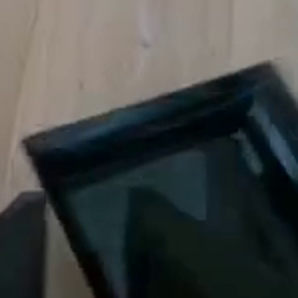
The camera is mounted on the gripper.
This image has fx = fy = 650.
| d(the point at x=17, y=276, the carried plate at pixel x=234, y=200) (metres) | 0.064 |
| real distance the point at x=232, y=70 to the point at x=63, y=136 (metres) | 0.040 |
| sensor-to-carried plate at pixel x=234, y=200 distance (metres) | 0.129 |
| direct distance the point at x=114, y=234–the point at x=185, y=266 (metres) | 0.041 |
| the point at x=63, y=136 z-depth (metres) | 0.123 |
